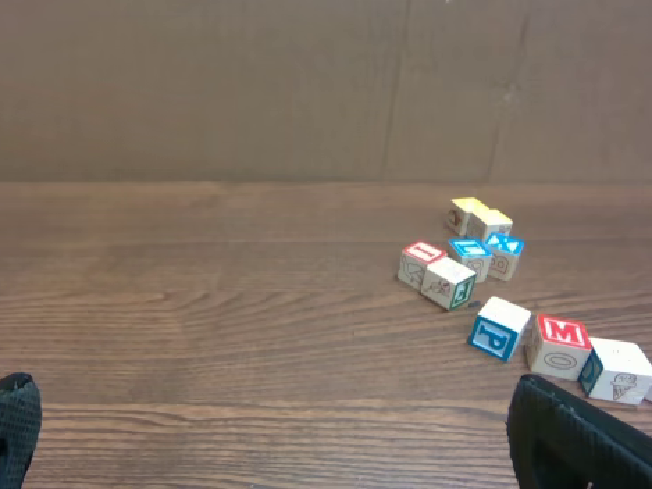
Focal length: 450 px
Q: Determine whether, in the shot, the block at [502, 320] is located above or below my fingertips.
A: Above.
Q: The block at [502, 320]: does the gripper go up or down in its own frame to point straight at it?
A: Down.
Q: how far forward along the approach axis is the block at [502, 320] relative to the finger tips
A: 19.5cm.
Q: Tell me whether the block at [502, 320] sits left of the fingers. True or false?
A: false
